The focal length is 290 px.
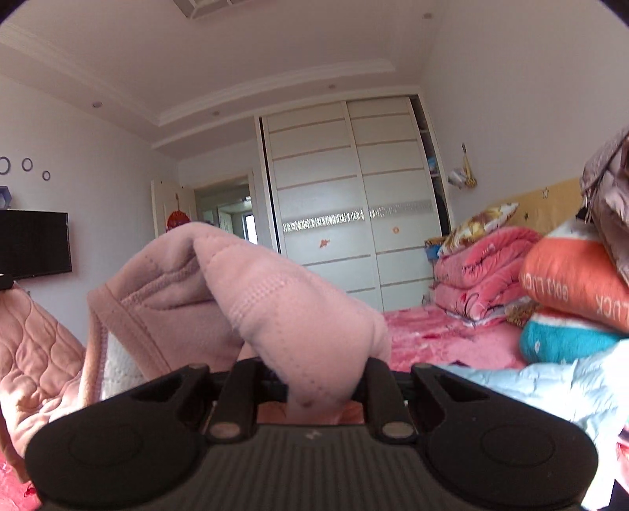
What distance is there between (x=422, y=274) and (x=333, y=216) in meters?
0.95

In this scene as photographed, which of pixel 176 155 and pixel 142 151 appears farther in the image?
pixel 176 155

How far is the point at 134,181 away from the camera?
2.20 metres

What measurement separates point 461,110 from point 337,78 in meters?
1.11

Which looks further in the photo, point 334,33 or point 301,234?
point 301,234

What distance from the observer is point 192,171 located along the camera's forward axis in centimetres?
305.7

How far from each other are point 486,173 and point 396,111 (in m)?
1.24

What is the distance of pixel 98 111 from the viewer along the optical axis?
159.4cm

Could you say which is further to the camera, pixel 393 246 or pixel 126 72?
pixel 393 246

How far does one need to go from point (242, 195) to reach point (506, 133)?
291.0 centimetres

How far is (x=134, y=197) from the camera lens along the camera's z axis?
2.19 metres

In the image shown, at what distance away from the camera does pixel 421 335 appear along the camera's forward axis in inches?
43.19

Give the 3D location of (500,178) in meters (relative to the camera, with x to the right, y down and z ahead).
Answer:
(1.099, -0.575, 1.423)

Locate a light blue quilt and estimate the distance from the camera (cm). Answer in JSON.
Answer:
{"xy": [550, 389], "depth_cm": 30.9}

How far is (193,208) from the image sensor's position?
3.10 m

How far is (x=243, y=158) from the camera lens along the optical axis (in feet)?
9.82

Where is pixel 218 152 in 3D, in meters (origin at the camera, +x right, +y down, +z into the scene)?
(-1.107, -1.399, 3.006)

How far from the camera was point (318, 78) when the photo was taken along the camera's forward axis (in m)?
2.10
